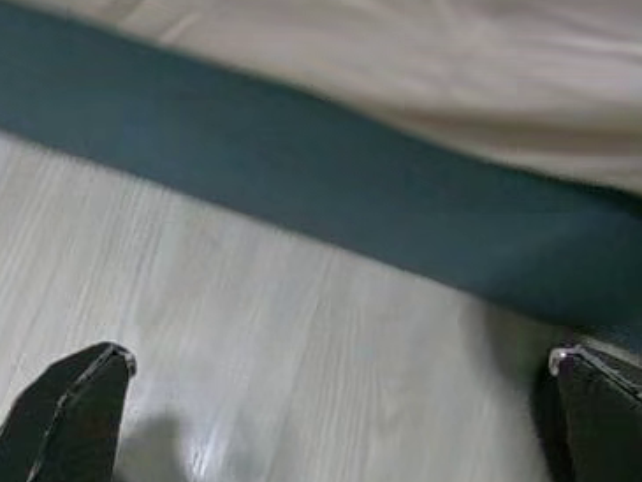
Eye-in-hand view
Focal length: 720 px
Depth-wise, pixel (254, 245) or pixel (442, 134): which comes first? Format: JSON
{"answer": "pixel (442, 134)"}
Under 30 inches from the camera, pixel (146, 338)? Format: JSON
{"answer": true}
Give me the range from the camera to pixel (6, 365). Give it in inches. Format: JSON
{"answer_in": 19.1}
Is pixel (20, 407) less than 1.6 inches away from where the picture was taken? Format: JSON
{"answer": false}
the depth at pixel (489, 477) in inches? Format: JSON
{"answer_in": 21.7}
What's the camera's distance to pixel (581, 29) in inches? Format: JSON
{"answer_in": 10.5}
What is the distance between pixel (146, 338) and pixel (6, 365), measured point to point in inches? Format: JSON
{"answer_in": 3.9}
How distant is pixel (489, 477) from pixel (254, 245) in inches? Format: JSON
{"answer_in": 10.2}
